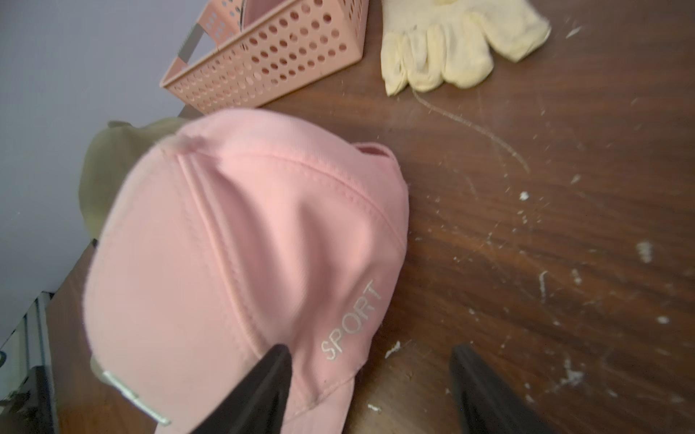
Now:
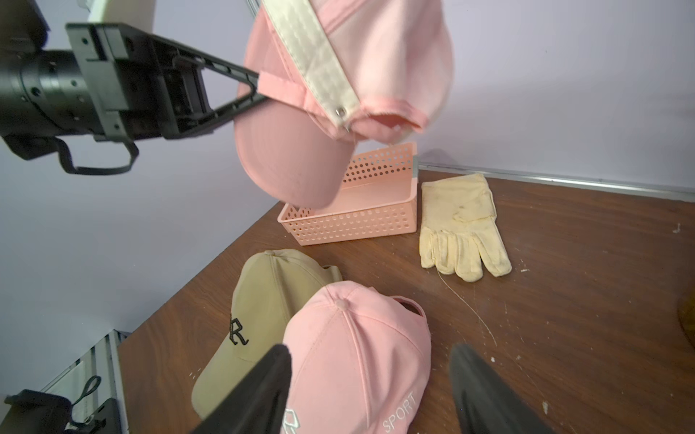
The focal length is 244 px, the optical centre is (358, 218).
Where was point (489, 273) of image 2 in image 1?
[505, 59]
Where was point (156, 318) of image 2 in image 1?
[78, 268]
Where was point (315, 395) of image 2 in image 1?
[132, 339]
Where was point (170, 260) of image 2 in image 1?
[72, 198]
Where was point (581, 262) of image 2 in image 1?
out of view
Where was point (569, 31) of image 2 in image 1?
out of view
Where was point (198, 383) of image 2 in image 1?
hidden
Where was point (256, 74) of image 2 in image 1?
moved
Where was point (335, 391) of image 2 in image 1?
[169, 322]
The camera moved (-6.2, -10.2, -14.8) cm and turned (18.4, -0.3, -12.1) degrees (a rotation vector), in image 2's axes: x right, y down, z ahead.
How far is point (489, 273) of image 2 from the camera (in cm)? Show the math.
Match in image 1: (505, 59)
Lens distortion: small, but non-square pixels can throw off triangulation
Estimated depth ≈ 37.0 cm
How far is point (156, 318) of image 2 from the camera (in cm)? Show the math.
Match in image 1: (78, 268)
Lens distortion: small
Corrected for the turn = (78, 268) rotated by (-18.4, 0.3, 12.1) degrees = (45, 288)
Disparity in x = 45 - 156 = -111 px
Pixels from centre = 45 - 358 = -313 px
Depth = (focal length × move right - pixels from centre × move ahead) / disparity = (244 × (-6.2) - (-313) × (-14.8)) / (-111) = (-1512.8 - 4632.4) / (-111) = -6145.2 / (-111) = 55.4 cm
